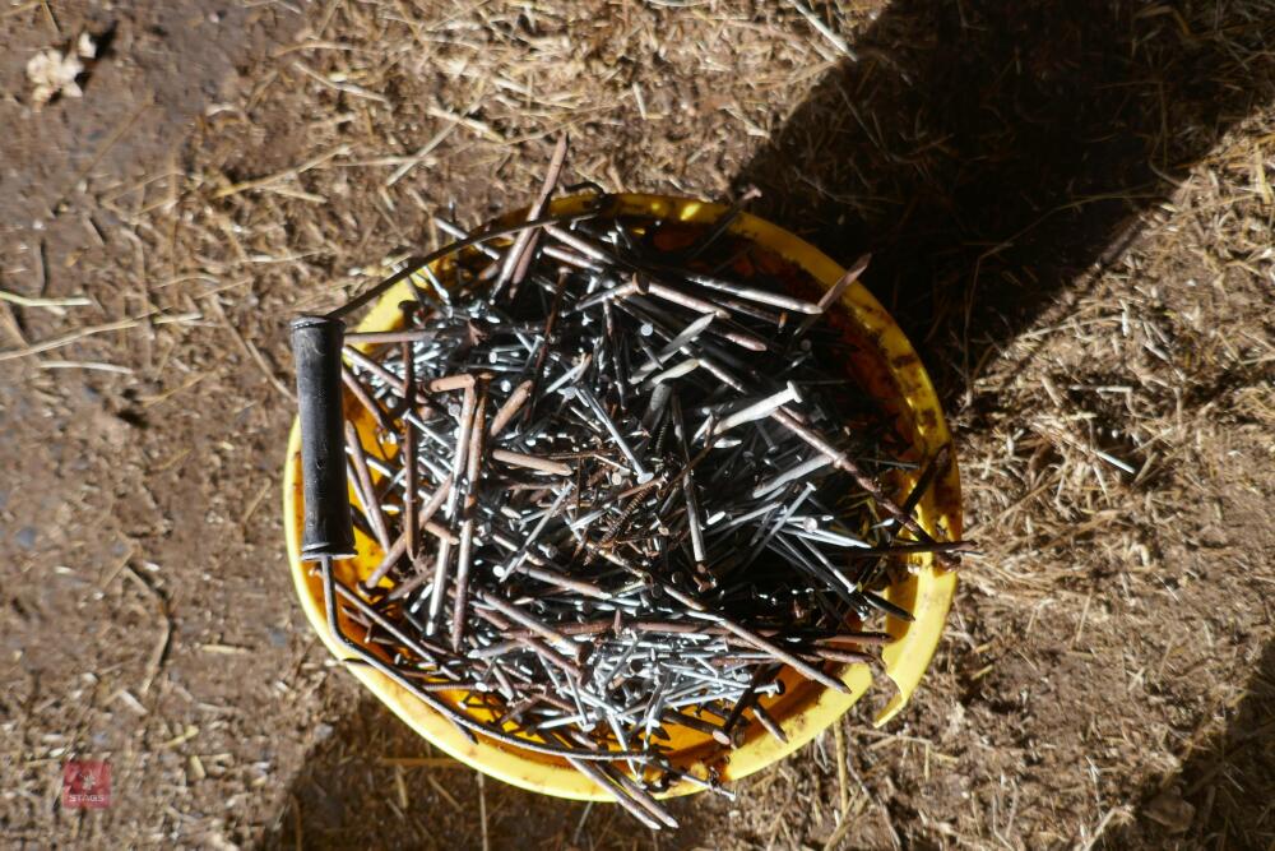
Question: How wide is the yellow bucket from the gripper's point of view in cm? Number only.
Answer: 28.5

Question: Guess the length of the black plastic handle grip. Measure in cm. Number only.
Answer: 9.1

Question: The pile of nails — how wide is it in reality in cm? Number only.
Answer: 26.3

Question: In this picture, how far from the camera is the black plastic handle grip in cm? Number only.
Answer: 47.3

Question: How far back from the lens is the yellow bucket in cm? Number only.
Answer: 55.6

